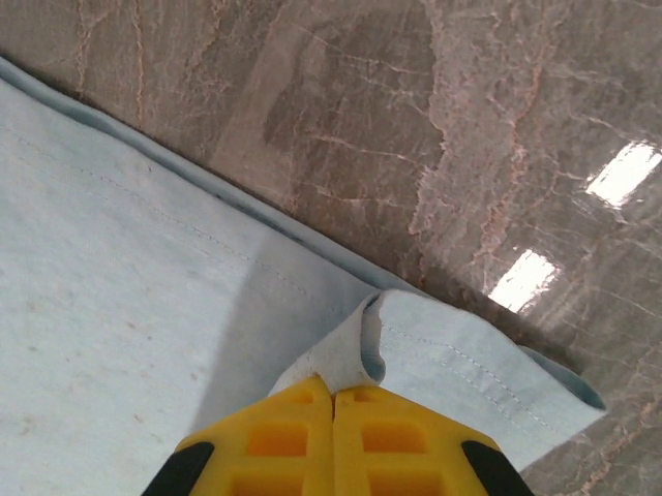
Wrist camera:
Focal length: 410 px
| camera-to-point at 482,365 distance (cm) | 12.9 |
| measured depth of the point at 612,124 (cm) | 10.3 |
| farther from lens, the point at 460,373 or the point at 337,36 | point at 460,373 |
| est. distance the point at 612,124 to the point at 486,175 (cm) | 3.3 |
